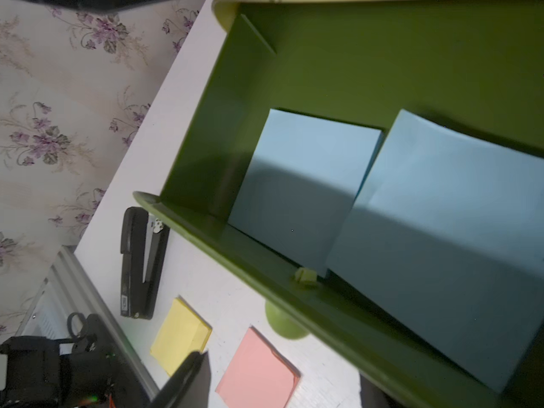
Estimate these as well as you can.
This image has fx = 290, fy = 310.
1. nearer the camera? pixel (x=131, y=402) or pixel (x=94, y=240)
Options: pixel (x=94, y=240) | pixel (x=131, y=402)
pixel (x=131, y=402)
2. What's the 3D distance pixel (x=232, y=79) to pixel (x=118, y=284)?
Options: 43 cm | 90 cm
43 cm
3. What depth does the camera see pixel (x=20, y=153) at?
Options: 52 cm | 29 cm
52 cm
4. Please compute the straight-line distance between pixel (x=20, y=153) and pixel (x=226, y=80).
Options: 39 cm | 76 cm | 54 cm
54 cm
5. Is it pixel (x=226, y=80) or pixel (x=118, y=284) that's closer to the camera?
Options: pixel (x=226, y=80) | pixel (x=118, y=284)
pixel (x=226, y=80)
